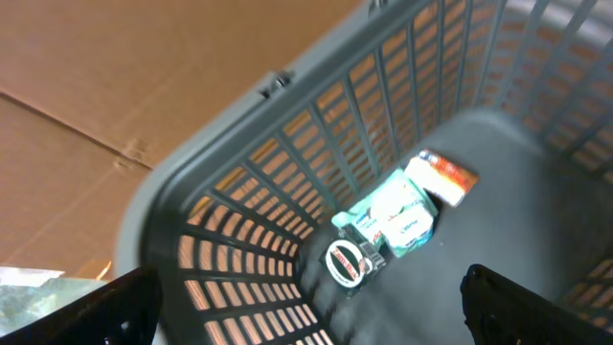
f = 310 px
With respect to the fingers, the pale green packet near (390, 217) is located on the right.
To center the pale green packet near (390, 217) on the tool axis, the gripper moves 0.099 m right and 0.142 m down.
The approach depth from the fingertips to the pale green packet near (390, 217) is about 0.245 m.
